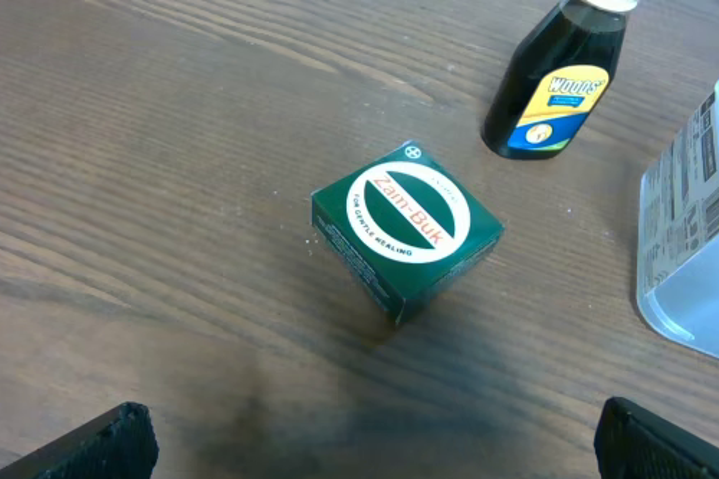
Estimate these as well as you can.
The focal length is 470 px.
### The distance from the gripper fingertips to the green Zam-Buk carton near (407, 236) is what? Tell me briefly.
Around 11.7 cm, I'd say.

